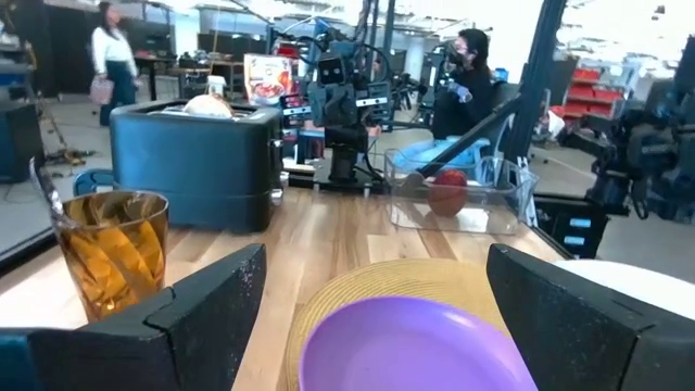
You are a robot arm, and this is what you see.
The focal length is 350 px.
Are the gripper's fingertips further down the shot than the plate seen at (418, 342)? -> No.
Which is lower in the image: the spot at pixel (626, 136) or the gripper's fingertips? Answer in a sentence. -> The gripper's fingertips are lower in the image.
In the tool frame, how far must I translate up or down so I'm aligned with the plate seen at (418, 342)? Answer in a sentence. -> Shift 0.19 metres down.
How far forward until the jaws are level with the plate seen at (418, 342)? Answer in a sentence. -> I'd say 0.18 metres.
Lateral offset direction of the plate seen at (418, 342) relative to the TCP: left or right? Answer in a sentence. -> I'd say right.
